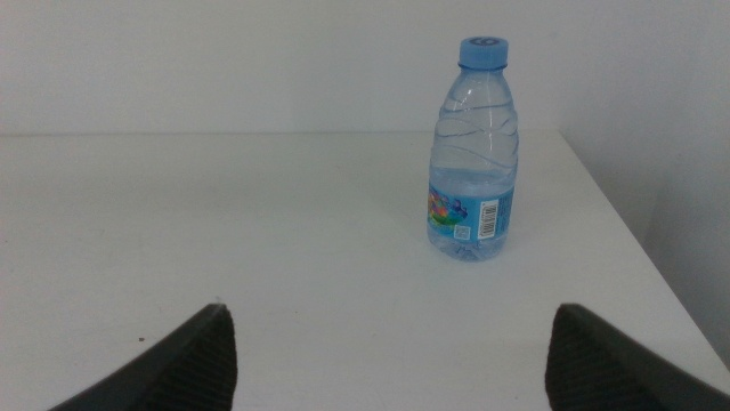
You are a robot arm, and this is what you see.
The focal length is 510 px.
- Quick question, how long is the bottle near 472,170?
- About 0.162 m
